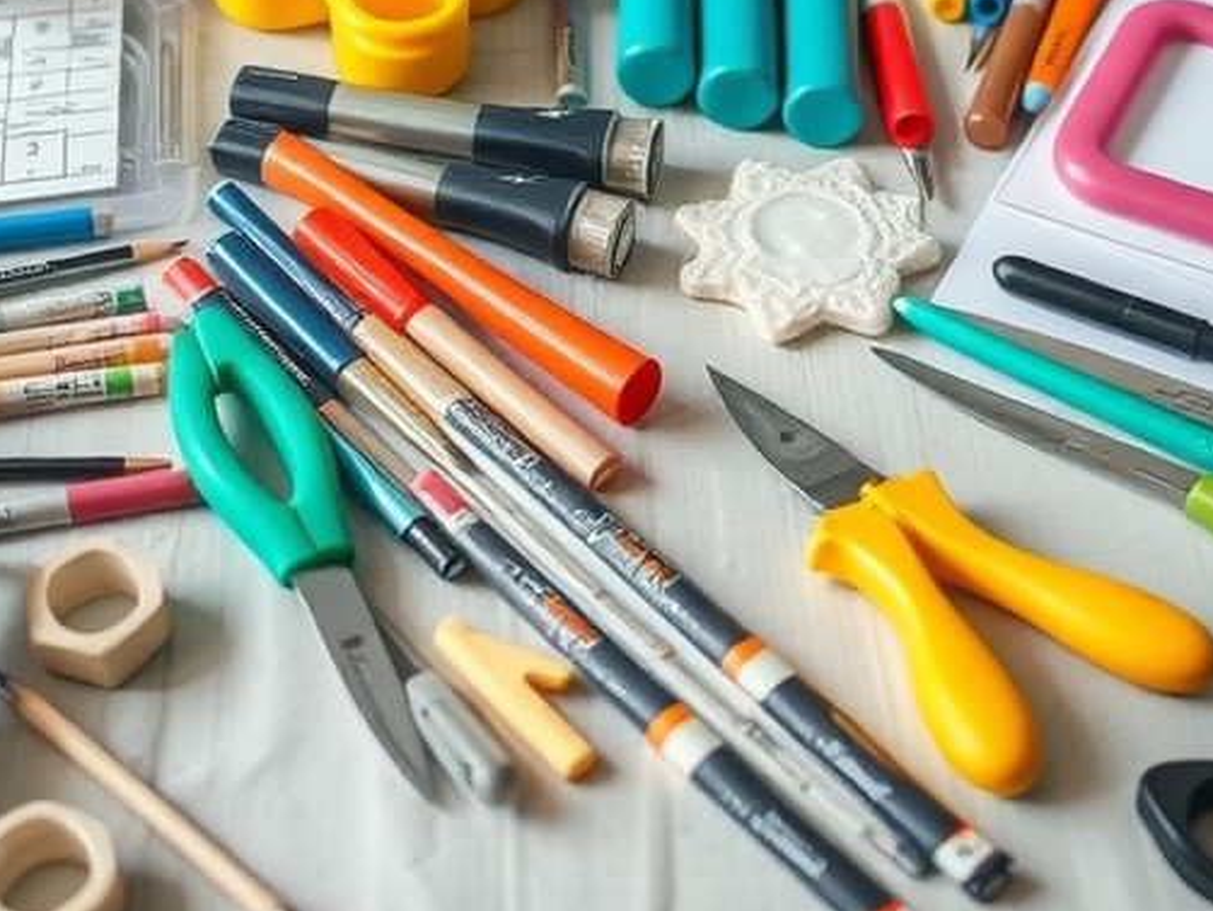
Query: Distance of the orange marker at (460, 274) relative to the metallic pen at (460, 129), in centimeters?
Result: The distance is about 6 centimeters.
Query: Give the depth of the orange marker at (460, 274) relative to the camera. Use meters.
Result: Somewhere near 1.15 meters.
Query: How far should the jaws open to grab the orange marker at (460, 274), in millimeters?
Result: Looks like 14 millimeters.
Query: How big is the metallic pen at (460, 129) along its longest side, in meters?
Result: I'd guess 0.14 meters.
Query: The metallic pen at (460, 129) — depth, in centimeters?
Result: The camera is 119 centimeters from the metallic pen at (460, 129).
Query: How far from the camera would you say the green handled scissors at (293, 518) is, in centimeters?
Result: Looks like 108 centimeters.
